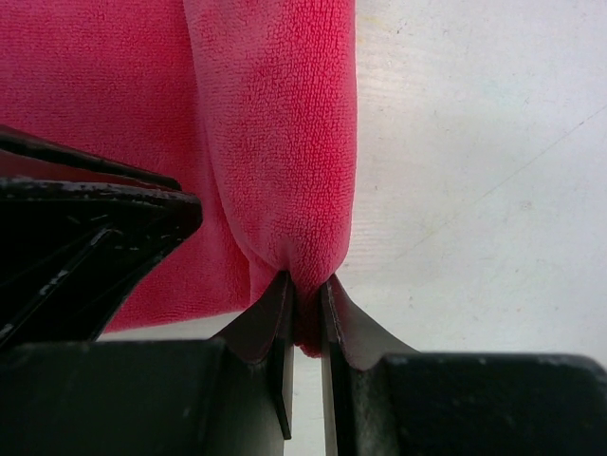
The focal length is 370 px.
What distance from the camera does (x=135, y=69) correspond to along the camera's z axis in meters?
0.14

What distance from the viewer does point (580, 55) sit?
184 millimetres

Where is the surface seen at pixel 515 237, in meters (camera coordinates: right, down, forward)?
(0.117, 0.002, 0.212)

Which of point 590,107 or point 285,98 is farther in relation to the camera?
point 590,107

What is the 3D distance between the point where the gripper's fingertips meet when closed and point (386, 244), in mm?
64

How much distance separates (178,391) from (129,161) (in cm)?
13.8

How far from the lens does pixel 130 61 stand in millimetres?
135

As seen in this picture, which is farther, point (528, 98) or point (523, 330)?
point (523, 330)

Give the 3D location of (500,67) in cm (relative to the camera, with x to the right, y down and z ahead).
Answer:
(9.1, -8.0, 17.8)

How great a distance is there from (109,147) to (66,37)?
39 mm

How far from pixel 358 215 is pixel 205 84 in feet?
0.32

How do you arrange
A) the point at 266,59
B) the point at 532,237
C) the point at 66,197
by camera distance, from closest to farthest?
the point at 66,197
the point at 266,59
the point at 532,237

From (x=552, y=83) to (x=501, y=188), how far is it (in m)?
0.06

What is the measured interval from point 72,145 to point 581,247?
27.3cm

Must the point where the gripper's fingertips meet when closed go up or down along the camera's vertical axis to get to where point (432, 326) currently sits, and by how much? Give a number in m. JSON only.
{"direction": "down", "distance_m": 0.037}

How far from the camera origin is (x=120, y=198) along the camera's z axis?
89 mm

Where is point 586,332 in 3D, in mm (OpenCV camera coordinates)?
(187, 67, 250)

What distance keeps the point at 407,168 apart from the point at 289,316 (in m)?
0.11

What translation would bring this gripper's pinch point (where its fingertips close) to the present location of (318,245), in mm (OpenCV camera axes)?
(4, -14, -28)

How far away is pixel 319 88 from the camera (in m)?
0.11

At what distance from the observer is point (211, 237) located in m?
0.16

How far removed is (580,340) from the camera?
251 millimetres

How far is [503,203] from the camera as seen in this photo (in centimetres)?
20.3

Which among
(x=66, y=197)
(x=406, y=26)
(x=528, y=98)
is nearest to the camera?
(x=66, y=197)

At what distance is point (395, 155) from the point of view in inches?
7.18

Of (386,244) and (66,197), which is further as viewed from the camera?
(386,244)

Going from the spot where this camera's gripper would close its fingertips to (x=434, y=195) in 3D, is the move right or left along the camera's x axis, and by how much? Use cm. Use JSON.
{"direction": "right", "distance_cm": 6.6}
